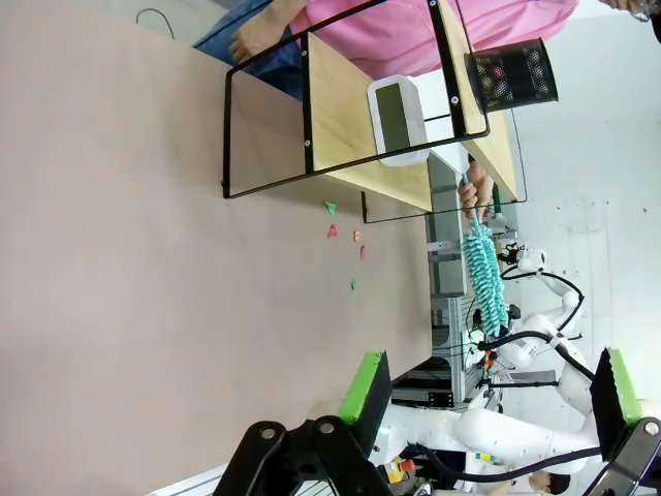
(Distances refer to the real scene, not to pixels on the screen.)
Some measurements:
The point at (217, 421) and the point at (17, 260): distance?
About 14.4 inches
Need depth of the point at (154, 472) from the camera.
About 15.5 inches
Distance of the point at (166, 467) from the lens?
About 16.3 inches
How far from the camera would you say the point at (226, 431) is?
About 20.7 inches
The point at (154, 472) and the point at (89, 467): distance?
About 4.1 inches
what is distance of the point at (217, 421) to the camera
About 20.2 inches
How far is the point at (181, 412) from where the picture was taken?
About 17.9 inches
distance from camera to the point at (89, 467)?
About 12.1 inches
